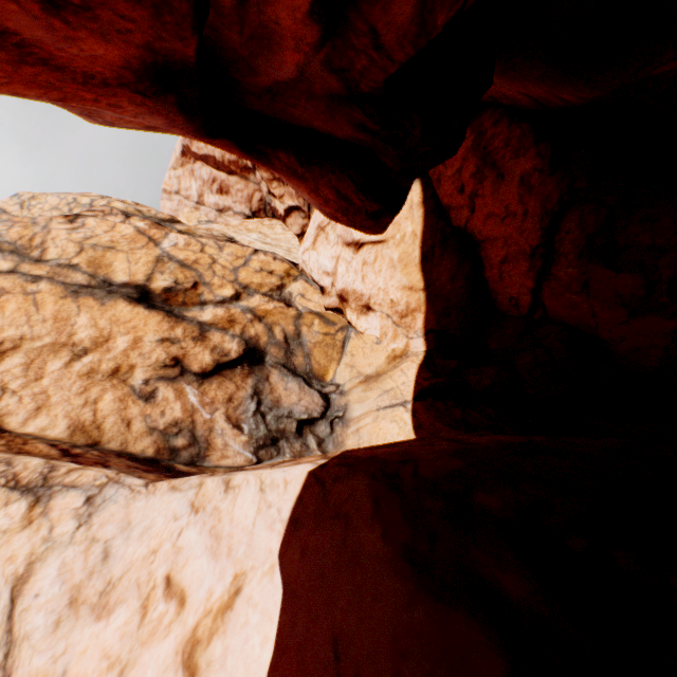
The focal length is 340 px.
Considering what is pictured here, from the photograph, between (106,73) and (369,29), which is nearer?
(106,73)

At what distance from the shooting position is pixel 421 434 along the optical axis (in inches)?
428

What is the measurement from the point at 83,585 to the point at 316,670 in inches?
210

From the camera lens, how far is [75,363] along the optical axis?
12273mm

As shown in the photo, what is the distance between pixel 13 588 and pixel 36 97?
8.12 m

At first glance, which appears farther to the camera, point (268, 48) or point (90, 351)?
point (90, 351)

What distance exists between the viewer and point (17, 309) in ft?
41.1

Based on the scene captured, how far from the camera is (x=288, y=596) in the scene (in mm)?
3980

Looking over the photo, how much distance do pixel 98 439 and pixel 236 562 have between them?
902 centimetres

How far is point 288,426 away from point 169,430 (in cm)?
441

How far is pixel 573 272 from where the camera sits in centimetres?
1013

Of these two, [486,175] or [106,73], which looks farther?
[486,175]

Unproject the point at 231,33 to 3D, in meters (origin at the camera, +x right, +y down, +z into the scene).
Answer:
(-0.80, -2.28, 2.53)

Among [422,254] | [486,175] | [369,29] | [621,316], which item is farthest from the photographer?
[422,254]

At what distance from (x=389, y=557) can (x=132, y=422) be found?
11.2 metres

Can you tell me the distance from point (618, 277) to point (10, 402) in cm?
1872

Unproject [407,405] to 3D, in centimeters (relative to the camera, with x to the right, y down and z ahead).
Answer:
(251, 243, 1226)

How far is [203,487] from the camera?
263 inches

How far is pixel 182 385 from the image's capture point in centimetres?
1317

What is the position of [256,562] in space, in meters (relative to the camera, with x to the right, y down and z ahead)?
(-1.10, 3.01, 4.55)

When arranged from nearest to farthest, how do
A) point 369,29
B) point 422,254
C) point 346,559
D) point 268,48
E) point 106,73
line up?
1. point 106,73
2. point 369,29
3. point 268,48
4. point 346,559
5. point 422,254

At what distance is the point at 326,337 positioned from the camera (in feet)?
53.4

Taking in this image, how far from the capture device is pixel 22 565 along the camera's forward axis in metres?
6.38
